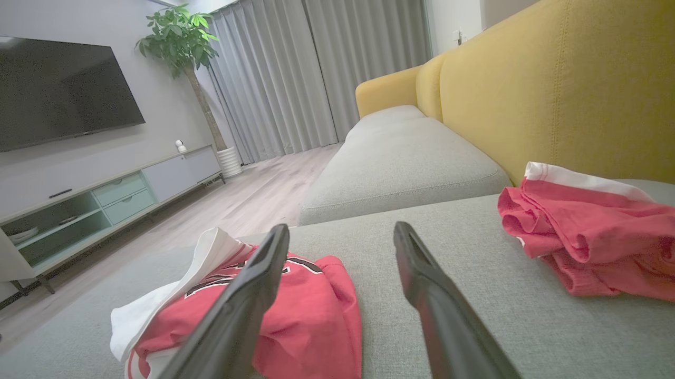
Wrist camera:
[request] How far does the point at (606, 328) lie from the point of view of this shot? I need it in cm. Spell it out.
[reply] eighteen centimetres
[request] Quick sanity check: the point at (453, 93) more than 200 centimetres out from the camera?
[reply] nope
[request] Which of these two is further from the camera: the point at (553, 143), the point at (619, 200)?
[reply] the point at (553, 143)
[request] What distance is the point at (344, 306) from the camera at? I need it in cm. Spell it out.
[reply] twenty-four centimetres
[request] Check whether the distance from the camera to the point at (193, 141) exceeds 100 centimetres.
[reply] yep
[request] Estimate the true distance between the point at (606, 328) and the point at (553, 143). I need it in cm. Spell it out.
[reply] forty-four centimetres
